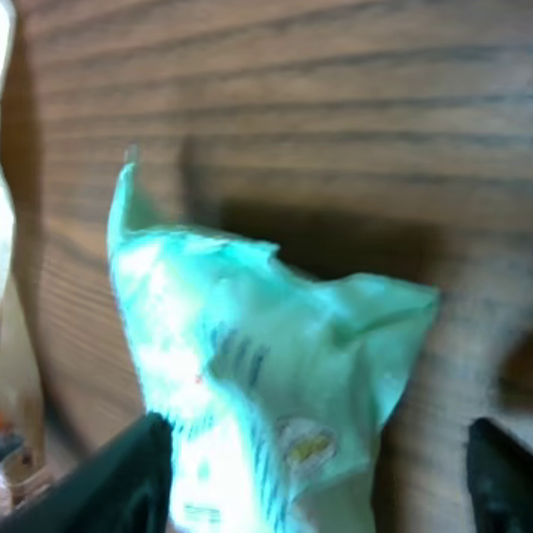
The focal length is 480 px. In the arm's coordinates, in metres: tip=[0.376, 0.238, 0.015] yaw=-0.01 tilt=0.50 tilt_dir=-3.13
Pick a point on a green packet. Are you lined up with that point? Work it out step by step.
Green packet: at (274, 353)
Where the gripper would land: (331, 440)
Offset right in the image ≈ -0.011 m
Offset up in the image ≈ 0.018 m
Image right, in the arm's axes = (cos(yaw), sin(yaw)) = (cos(-0.01), sin(-0.01)) = (1.000, -0.010)
Image up, in the arm's axes = (-sin(yaw), cos(yaw)) = (0.010, 1.000)
Move = offset right · image right + offset up · image up = -0.011 · (1.000, -0.010) + 0.018 · (0.010, 1.000) = (-0.011, 0.018) m
Goal = tip + move = (0.376, 0.238) + (-0.011, 0.018) = (0.365, 0.256) m
Length of the move = √((-0.011)² + 0.018²) = 0.021 m
Lined up (within 0.02 m)? 0.021 ≥ 0.02, so no
